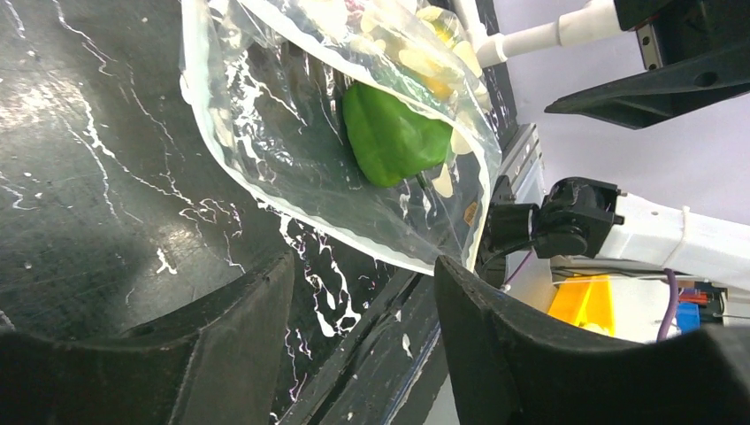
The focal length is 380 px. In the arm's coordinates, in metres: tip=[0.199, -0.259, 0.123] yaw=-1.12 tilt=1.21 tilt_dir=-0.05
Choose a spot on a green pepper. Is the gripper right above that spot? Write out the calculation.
Green pepper: at (399, 141)
Spot straight below the gripper: (212, 257)
Gap right in the picture ~ 0.113 m
Gap up in the picture ~ 0.083 m
Picture right, in the arm's axes = (cos(yaw), sin(yaw)) = (cos(-1.12), sin(-1.12)) = (0.436, -0.900)
Picture up, in the arm's axes = (-sin(yaw), cos(yaw)) = (0.900, 0.436)
Move = gap right * picture right + gap up * picture up = 0.113 * (0.436, -0.900) + 0.083 * (0.900, 0.436) = (0.124, -0.066) m
Goal = tip + move = (0.199, -0.259) + (0.124, -0.066) = (0.323, -0.325) m
Distance to move = sqrt(0.124**2 + (-0.066)**2) = 0.140 m
Lined up (within 0.02 m)? 0.140 >= 0.02, so no
